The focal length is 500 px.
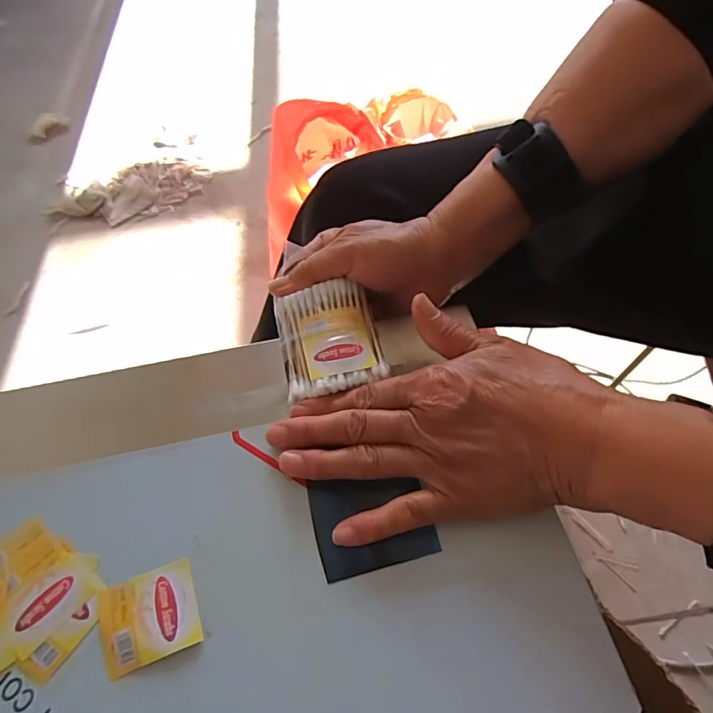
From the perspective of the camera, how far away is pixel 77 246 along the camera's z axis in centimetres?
97.6

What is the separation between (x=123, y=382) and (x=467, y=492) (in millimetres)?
209

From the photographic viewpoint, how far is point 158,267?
0.96 metres

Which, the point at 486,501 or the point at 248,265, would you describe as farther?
the point at 248,265

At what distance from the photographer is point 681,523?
212mm

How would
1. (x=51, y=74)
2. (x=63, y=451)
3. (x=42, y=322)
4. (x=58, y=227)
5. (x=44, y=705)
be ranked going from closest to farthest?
(x=44, y=705)
(x=63, y=451)
(x=42, y=322)
(x=58, y=227)
(x=51, y=74)

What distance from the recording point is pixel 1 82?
53.00 inches

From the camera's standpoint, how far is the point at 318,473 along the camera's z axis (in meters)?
0.26

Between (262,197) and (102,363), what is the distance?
1.462 feet

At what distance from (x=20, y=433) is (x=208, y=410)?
0.10 meters

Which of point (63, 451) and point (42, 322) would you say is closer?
point (63, 451)

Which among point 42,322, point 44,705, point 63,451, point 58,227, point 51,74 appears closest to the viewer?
point 44,705

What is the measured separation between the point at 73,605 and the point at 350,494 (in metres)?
0.14

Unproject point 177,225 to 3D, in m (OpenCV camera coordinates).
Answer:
(-0.359, -0.263, 1.008)

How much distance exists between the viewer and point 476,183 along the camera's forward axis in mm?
302

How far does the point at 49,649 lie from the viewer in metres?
0.23

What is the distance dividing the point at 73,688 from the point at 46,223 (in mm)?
1029

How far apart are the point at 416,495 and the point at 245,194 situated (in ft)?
3.01

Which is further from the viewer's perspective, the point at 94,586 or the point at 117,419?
the point at 117,419

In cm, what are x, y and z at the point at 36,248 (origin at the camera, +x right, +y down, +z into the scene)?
(-64.2, -21.7, 100.7)

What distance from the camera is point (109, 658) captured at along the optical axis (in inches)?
8.95

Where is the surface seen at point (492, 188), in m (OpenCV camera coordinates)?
(0.080, -0.099, 0.298)

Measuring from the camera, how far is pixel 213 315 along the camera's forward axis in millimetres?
929
